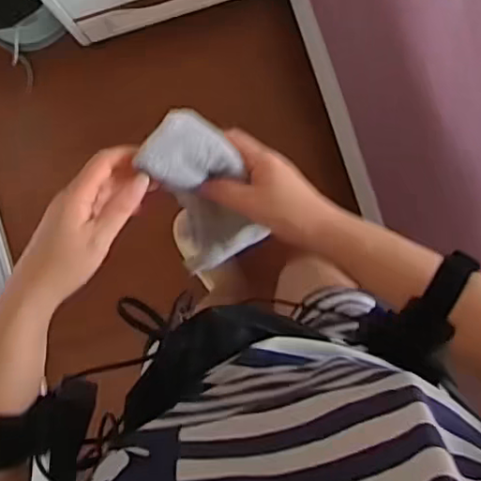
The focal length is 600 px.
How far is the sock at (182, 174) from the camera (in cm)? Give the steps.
Endpoints: (167, 113), (239, 254)
Physical span ≈ 13.7 cm
Apparent span = sqrt((239 - 167)^2 + (254 - 113)^2) = 158 px
Depth = focal length * physical span / apparent span = 600 * 13.7 / 158 = 52.0 cm
